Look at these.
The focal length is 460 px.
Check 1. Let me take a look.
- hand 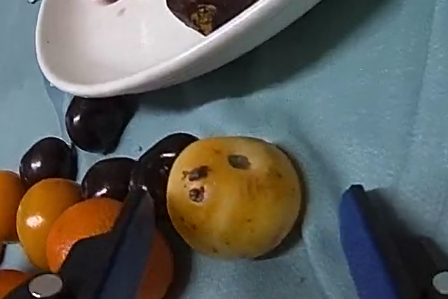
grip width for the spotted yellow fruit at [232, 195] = 3.9 centimeters
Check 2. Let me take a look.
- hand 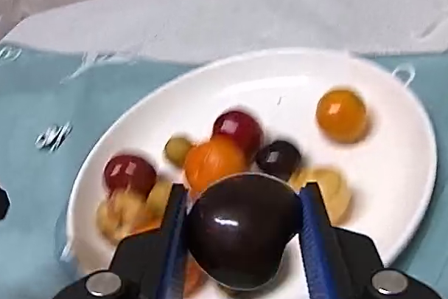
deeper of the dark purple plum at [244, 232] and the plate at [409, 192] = the plate
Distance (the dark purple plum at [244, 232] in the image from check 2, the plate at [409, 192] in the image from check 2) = 17.5 centimeters
